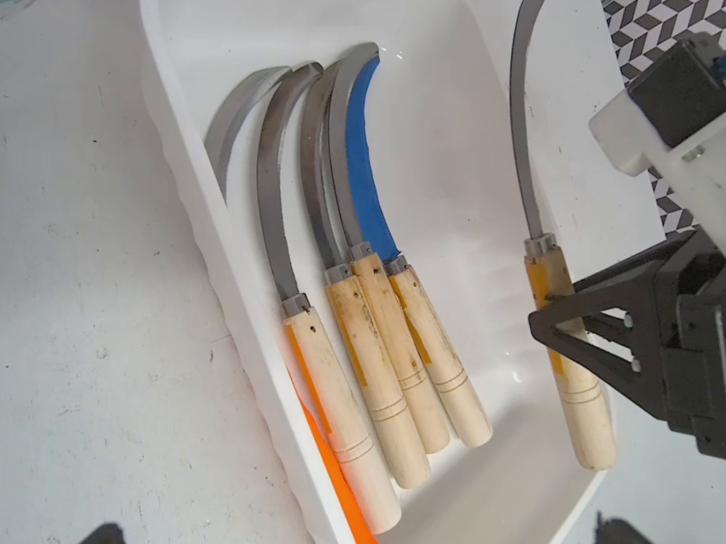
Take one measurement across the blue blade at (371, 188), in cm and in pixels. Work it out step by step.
Physical size ≈ 13.2 cm
Edges: (359, 74), (378, 255)
Size in the image = sqrt((378 - 359)^2 + (255 - 74)^2) = 182 px
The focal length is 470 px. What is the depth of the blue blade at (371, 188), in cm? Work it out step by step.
Depth = focal length * physical size / size in the image = 470 * 13.2 / 182 = 34.1 cm
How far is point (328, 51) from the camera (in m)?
0.360
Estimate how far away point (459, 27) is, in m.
0.368
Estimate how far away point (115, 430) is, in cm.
22.7
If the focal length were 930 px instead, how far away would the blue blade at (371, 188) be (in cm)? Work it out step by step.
Depth = focal length * physical size / size in the image = 930 * 13.2 / 182 = 67.5 cm
